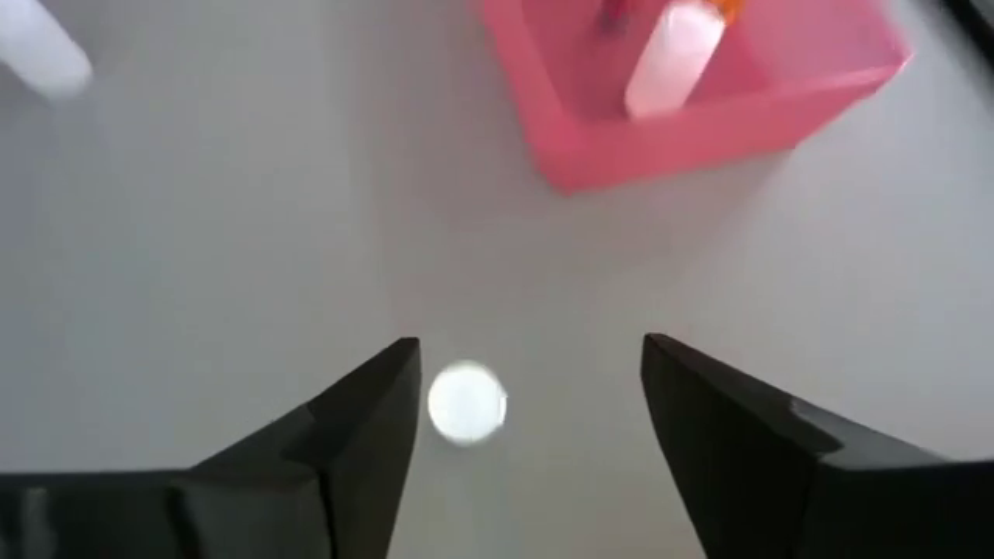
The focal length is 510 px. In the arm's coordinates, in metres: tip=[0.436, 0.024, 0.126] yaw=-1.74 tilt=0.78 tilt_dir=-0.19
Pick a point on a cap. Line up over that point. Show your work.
Cap: pixel (465, 399)
Where the gripper would land: (512, 433)
Error right in the picture ~ -0.019 m
Error up in the picture ~ 0.004 m
Picture right, in the arm's axes = (cos(yaw), sin(yaw)) = (cos(-1.74), sin(-1.74)) = (-0.168, -0.986)
Picture up, in the arm's axes = (-sin(yaw), cos(yaw)) = (0.986, -0.168)
Move = error right * picture right + error up * picture up = -0.019 * (-0.168, -0.986) + 0.004 * (0.986, -0.168) = (0.007, 0.018) m
Target = tip + move = (0.436, 0.024) + (0.007, 0.018) = (0.443, 0.042) m
Distance to move = sqrt(0.007**2 + 0.018**2) = 0.019 m
Lined up already (within 0.02 m)? 0.019 < 0.02, so yes
